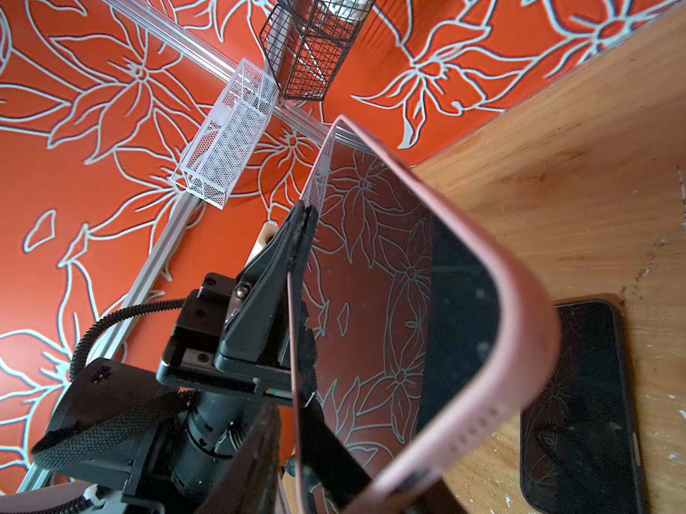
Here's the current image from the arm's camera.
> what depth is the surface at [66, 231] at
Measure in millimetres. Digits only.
549
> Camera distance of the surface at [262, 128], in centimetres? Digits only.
58.7
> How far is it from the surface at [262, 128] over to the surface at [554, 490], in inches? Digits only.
25.1
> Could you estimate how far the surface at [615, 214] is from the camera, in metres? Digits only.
0.270
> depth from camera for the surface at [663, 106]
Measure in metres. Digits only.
0.275
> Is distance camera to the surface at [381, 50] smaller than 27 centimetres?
nope
